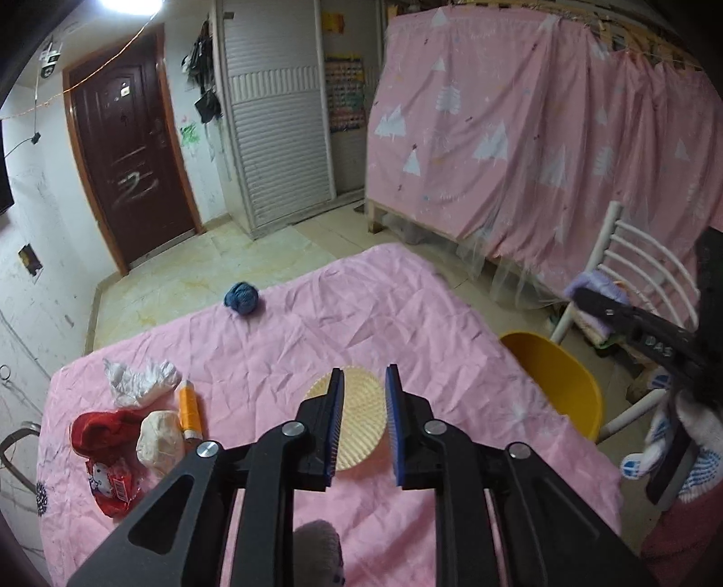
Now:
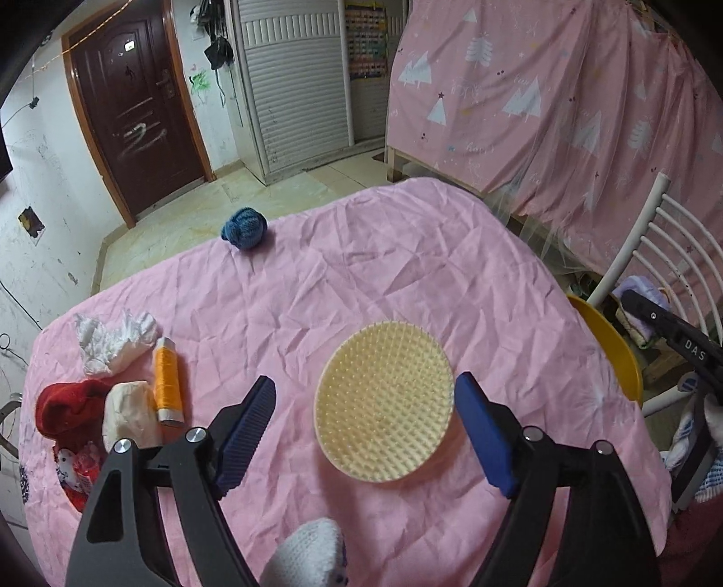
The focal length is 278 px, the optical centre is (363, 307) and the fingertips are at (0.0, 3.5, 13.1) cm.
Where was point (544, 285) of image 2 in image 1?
[472, 331]
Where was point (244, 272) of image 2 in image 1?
[243, 332]
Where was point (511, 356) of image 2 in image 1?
[439, 387]
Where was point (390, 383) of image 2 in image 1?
[347, 407]
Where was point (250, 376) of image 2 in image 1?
[251, 407]
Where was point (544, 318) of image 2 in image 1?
[470, 356]
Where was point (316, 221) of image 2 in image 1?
[296, 292]
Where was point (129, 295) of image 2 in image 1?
[148, 346]
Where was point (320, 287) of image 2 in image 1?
[300, 343]
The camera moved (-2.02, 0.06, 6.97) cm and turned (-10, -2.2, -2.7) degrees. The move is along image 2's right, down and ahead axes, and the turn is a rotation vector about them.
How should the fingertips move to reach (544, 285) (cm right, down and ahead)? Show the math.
Match in image 1: (472, 331)
Lens distortion: too large to triangulate
Depth by eye ≈ 16.8 cm
Right of the camera ≈ 13.0 cm
Down from the camera ≈ -1.6 cm
Offset = (right, down, depth) − fingertips = (13.0, -1.6, 16.8) − (0.0, 3.5, 13.1) = (13.0, -5.1, 3.7) cm
Would the fingertips close on that exact spot? no
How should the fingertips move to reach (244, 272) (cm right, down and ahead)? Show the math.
Match in image 1: (243, 332)
Lens distortion: too large to triangulate
Depth by eye ≈ 20.0 cm
Right of the camera ≈ -9.2 cm
Down from the camera ≈ -2.8 cm
Offset = (right, down, depth) − fingertips = (-9.2, -2.8, 20.0) − (0.0, 3.5, 13.1) = (-9.2, -6.3, 6.9) cm
Would the fingertips close on that exact spot? no
